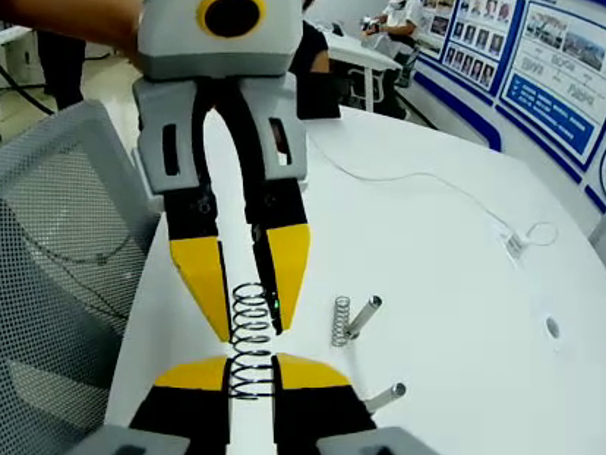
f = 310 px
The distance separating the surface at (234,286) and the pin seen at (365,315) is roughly 13 centimeters.
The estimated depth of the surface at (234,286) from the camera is 30 centimeters.
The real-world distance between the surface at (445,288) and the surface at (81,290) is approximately 43 centimeters.
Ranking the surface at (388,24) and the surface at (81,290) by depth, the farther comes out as the surface at (388,24).
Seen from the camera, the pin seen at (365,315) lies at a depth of 27 centimeters.
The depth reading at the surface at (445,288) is 38 centimeters.
